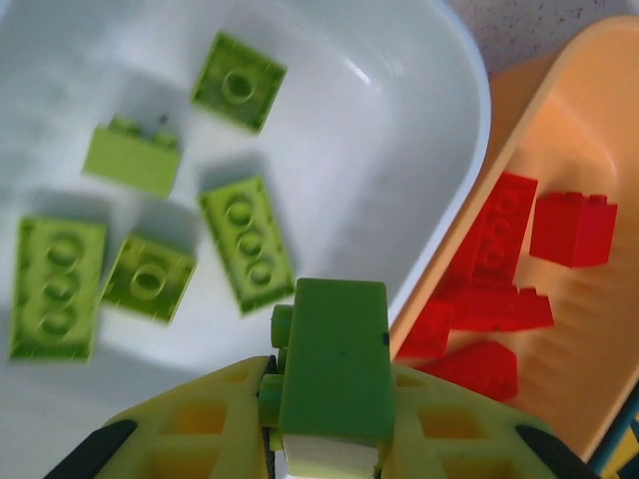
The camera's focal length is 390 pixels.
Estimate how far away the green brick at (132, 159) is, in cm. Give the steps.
True size ≈ 2.1 cm
Edge pixels: (125, 183), (141, 134)
Size in the image = √((141 - 125)² + (183 - 134)²) = 52 px
Depth = focal length × true size / size in the image = 390 × 2.1 / 52 = 15.8 cm
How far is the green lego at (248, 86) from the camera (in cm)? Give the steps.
True size ≈ 3.1 cm
Edge pixels: (205, 65), (273, 98)
Size in the image = √((273 - 205)² + (98 - 65)²) = 76 px
Depth = focal length × true size / size in the image = 390 × 3.1 / 76 = 15.9 cm
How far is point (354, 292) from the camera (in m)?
0.078
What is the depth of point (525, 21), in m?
0.230
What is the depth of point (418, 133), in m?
0.184
